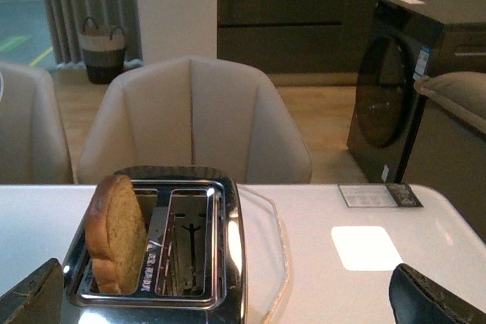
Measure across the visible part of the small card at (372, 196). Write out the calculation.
True size: about 13.1 cm
Opposite edges: (343, 196), (415, 196)
Apparent size = 415 - 343 = 72 px
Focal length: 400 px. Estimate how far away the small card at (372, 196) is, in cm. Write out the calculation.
Depth = focal length * true size / apparent size = 400 * 13.1 / 72 = 72.8 cm
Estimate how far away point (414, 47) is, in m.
1.620
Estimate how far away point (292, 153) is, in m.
0.831
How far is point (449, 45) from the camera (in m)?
1.479
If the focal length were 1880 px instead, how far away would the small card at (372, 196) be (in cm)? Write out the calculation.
Depth = focal length * true size / apparent size = 1880 * 13.1 / 72 = 342.1 cm
